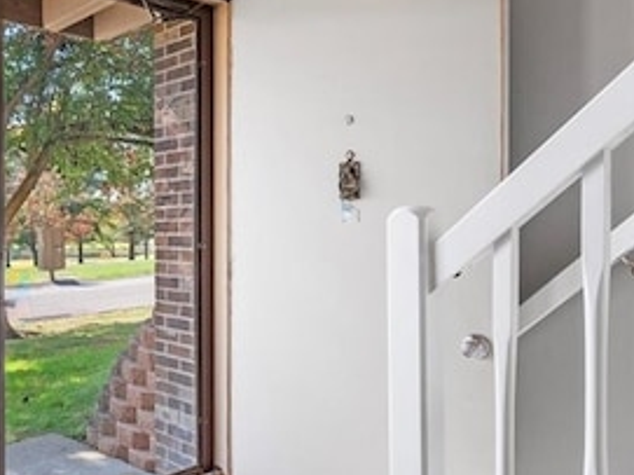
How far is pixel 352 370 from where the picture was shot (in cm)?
235

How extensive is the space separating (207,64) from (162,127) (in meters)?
0.31

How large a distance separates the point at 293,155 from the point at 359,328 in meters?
0.62

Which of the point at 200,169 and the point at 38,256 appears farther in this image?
the point at 200,169

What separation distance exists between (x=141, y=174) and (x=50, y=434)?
93cm

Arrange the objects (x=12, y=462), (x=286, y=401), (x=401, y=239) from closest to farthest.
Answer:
1. (x=401, y=239)
2. (x=12, y=462)
3. (x=286, y=401)

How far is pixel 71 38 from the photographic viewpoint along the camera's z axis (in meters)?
2.20

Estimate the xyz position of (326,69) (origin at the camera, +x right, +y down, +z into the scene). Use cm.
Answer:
(2, -56, 234)

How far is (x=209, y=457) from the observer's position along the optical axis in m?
2.70

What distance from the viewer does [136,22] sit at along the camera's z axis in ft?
7.86

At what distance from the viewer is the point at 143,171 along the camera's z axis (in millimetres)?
2461

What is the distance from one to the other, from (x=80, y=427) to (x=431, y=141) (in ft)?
4.78

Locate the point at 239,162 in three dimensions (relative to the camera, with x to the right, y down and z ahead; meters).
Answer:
(-0.29, -0.28, 2.57)

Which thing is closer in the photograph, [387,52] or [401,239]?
[401,239]

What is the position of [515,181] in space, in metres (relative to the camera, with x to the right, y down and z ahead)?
(0.32, -0.09, 1.23)

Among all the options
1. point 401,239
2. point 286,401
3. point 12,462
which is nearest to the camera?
point 401,239

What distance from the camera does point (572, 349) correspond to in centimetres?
219

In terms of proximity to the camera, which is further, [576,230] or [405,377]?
[576,230]

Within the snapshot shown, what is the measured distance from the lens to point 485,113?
2.06 metres

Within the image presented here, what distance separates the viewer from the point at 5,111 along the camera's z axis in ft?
6.60

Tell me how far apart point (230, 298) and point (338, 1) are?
1.11m

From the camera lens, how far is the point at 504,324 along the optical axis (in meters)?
1.27

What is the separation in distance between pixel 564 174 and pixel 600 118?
0.33 feet
